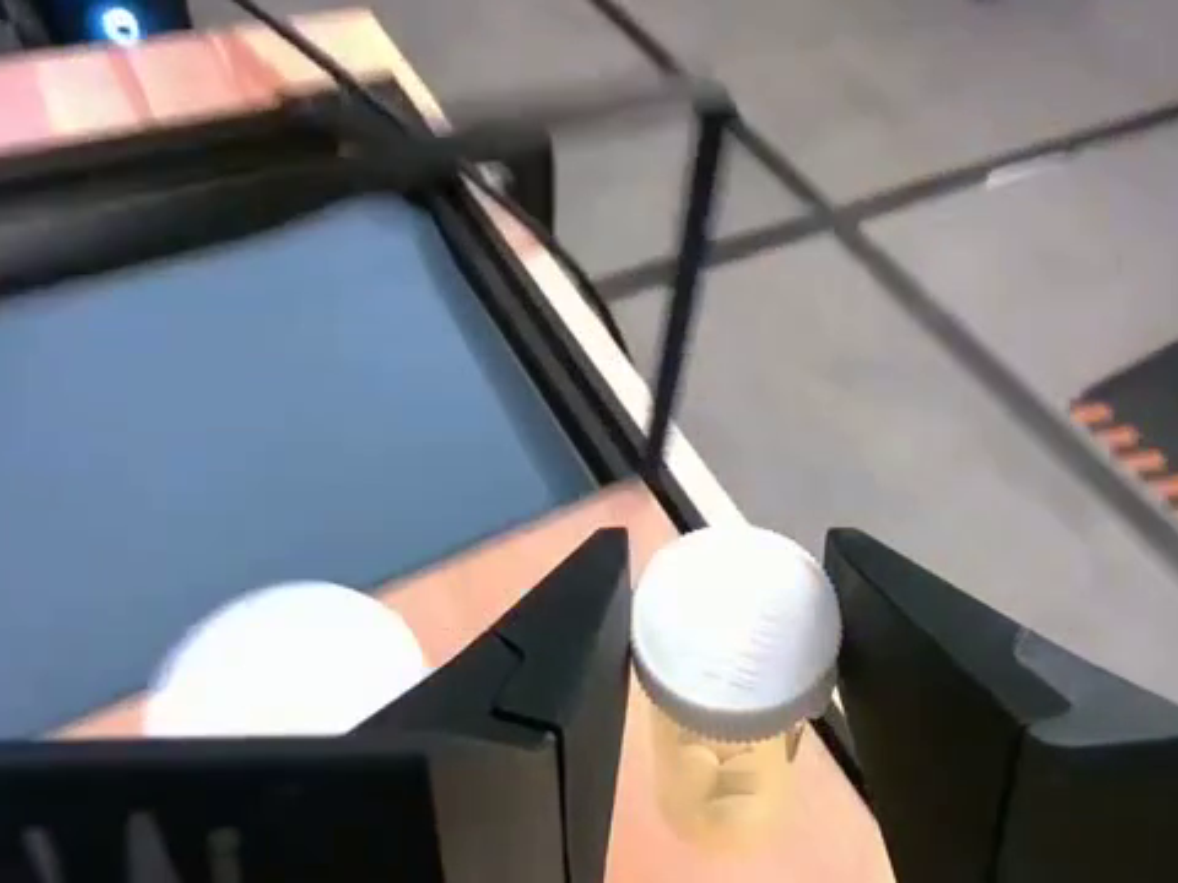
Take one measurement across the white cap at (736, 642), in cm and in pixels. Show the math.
True span ≈ 2.6 cm
Opposite edges: (736, 526), (736, 739)
Span in the image = 739 - 526 = 213 px
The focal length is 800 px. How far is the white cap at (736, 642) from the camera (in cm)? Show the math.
Depth = focal length × true span / span in the image = 800 × 2.6 / 213 = 9.8 cm
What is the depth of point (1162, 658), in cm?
126.0
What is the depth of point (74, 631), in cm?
24.8
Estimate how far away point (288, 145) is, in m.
0.39
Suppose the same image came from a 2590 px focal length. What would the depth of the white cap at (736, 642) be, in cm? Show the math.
Depth = focal length × true span / span in the image = 2590 × 2.6 / 213 = 31.6 cm
